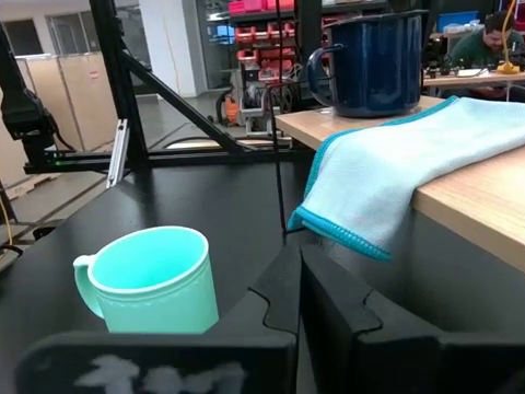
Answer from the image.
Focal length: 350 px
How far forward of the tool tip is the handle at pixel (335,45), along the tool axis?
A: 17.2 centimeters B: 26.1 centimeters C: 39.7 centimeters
B
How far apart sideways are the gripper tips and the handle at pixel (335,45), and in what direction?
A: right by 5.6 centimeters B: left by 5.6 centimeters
A
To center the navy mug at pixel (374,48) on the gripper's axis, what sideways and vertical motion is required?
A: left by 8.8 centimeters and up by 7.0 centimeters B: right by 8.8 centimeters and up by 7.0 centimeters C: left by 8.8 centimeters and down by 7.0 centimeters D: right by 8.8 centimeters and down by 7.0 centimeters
B
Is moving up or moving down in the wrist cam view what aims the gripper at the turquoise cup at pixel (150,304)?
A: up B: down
B
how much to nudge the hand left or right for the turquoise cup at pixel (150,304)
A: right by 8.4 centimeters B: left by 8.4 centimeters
B
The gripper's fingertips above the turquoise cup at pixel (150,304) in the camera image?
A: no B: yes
B
